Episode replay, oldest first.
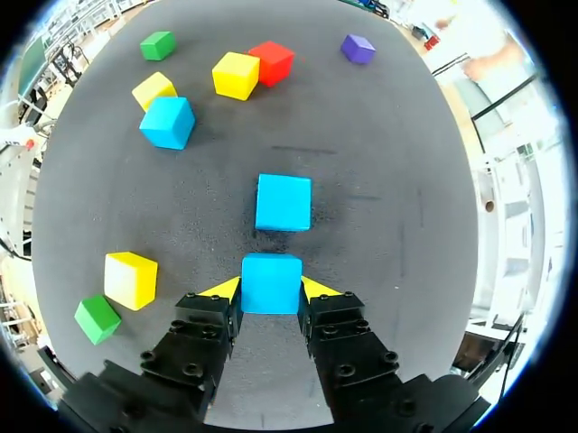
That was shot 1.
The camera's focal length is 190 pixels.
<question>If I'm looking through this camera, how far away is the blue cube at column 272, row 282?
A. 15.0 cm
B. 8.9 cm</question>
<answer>B. 8.9 cm</answer>
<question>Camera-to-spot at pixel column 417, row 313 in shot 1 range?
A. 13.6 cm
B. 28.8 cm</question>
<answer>A. 13.6 cm</answer>
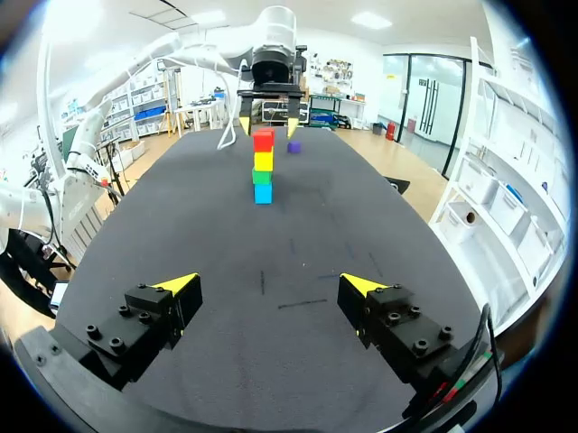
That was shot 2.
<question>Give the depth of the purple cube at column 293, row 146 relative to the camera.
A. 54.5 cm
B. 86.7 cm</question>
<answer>A. 54.5 cm</answer>
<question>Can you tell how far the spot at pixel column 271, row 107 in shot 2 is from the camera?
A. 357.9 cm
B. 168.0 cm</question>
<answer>A. 357.9 cm</answer>
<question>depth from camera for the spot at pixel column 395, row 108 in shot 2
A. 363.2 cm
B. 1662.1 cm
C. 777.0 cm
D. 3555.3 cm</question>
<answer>A. 363.2 cm</answer>
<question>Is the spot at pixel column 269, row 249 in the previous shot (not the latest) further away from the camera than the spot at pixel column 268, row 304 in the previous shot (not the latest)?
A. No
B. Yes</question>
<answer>B. Yes</answer>
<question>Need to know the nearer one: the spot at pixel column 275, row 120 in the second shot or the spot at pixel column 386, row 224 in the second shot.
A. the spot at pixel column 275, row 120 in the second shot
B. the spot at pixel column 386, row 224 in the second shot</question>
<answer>B. the spot at pixel column 386, row 224 in the second shot</answer>
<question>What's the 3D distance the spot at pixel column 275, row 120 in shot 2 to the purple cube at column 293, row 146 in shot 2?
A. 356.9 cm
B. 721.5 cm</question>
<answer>A. 356.9 cm</answer>
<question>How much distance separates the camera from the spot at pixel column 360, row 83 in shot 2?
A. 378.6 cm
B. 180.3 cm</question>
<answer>A. 378.6 cm</answer>
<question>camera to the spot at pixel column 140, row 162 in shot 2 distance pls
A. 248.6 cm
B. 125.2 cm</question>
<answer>A. 248.6 cm</answer>
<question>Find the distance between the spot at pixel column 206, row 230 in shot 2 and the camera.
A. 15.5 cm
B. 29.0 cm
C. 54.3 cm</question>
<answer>B. 29.0 cm</answer>
